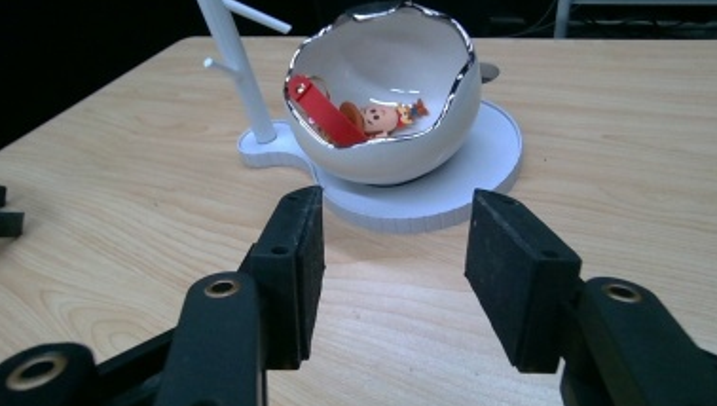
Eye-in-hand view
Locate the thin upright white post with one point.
(232,59)

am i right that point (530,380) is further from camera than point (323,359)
no

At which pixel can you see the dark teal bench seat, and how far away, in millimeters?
dark teal bench seat not found

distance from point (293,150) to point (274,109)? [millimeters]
120

